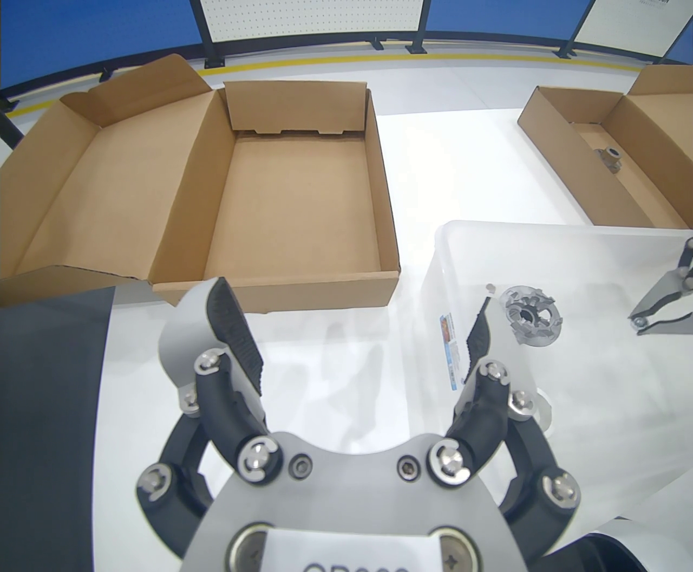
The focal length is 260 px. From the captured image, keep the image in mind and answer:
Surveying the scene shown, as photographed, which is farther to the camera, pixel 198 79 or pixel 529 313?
pixel 198 79

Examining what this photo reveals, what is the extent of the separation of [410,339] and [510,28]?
7.813 ft

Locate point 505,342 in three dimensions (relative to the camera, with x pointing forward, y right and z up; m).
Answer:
(0.093, 0.061, -0.020)

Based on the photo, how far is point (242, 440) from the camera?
0.069 meters

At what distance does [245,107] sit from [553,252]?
43.9 cm

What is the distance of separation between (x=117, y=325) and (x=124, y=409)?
92 mm

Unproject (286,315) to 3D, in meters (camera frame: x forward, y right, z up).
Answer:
(0.280, -0.056, -0.030)

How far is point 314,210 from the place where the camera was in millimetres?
343

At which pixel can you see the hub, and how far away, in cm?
(530,319), 23.0 cm

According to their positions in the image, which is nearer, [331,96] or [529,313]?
[529,313]

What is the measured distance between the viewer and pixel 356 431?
23.3 centimetres

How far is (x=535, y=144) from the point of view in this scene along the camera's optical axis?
41.5 cm

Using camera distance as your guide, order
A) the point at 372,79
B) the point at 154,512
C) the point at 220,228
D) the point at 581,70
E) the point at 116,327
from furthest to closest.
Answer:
the point at 581,70 → the point at 372,79 → the point at 220,228 → the point at 116,327 → the point at 154,512

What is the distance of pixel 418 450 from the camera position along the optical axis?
0.062 m

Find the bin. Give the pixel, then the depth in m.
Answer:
[542, 227], 0.226 m

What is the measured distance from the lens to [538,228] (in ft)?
0.740

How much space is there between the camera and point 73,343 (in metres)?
0.267

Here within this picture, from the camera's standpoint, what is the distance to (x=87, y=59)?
1204 millimetres

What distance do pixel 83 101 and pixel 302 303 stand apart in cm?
44.8
